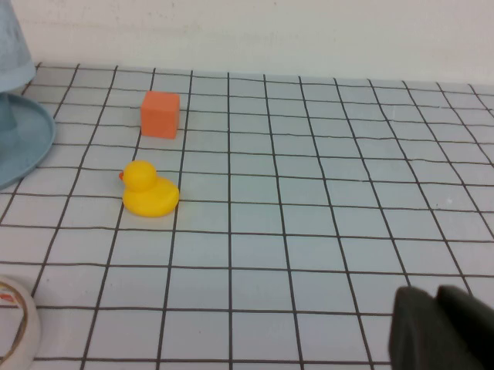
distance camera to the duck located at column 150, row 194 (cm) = 38.6
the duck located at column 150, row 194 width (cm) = 5.0
